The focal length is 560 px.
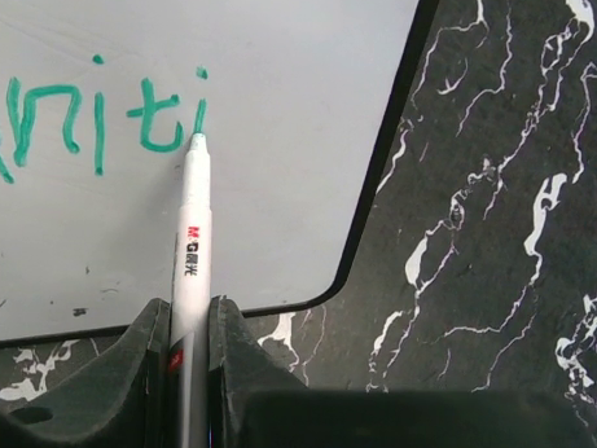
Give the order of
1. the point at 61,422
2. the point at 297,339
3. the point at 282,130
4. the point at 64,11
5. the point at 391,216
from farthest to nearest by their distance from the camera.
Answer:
the point at 391,216 > the point at 297,339 > the point at 282,130 > the point at 64,11 > the point at 61,422

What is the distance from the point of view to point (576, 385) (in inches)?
12.87

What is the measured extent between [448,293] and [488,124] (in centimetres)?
9.8

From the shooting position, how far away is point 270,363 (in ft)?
0.312

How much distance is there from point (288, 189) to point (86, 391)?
0.424 feet

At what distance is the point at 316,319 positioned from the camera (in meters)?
0.291

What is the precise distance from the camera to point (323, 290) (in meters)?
0.256

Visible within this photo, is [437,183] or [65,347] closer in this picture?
[65,347]

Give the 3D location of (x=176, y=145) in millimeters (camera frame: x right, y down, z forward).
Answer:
(-38, -24, 174)

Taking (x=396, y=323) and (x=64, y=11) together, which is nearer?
(x=64, y=11)

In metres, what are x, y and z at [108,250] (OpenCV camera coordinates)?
(-0.071, 0.010, 0.201)

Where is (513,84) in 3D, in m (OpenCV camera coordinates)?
(0.120, -0.079, 0.341)

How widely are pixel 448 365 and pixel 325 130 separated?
0.177 meters

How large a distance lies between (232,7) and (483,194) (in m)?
0.219

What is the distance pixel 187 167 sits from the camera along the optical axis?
0.541 feet

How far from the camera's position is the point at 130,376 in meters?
0.088

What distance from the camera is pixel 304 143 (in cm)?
18.7

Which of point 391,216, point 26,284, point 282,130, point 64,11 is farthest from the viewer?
point 391,216

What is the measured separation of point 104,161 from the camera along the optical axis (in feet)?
0.560

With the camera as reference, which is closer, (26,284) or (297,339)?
(26,284)

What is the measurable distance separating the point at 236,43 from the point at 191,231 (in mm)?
53

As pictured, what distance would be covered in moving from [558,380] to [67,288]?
0.265 meters

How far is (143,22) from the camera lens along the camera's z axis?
0.142 metres
